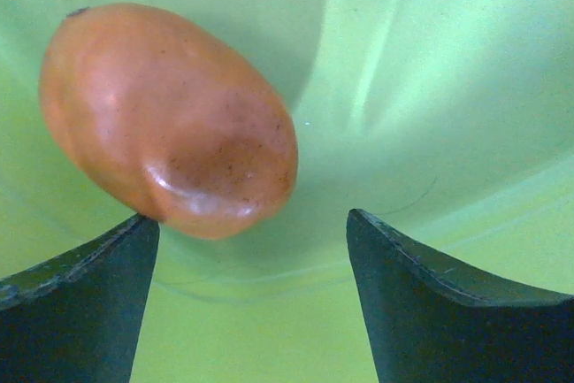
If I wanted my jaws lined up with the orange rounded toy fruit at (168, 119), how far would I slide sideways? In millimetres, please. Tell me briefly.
From here, 23 mm to the left.

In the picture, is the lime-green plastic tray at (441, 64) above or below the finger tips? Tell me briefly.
The lime-green plastic tray at (441, 64) appears above the finger tips in the picture.

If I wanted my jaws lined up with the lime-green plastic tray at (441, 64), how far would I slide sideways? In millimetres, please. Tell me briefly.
From here, 74 mm to the right.

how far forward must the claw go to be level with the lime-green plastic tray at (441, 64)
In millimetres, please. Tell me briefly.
46 mm.

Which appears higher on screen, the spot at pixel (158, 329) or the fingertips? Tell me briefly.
The fingertips are higher in the photo.

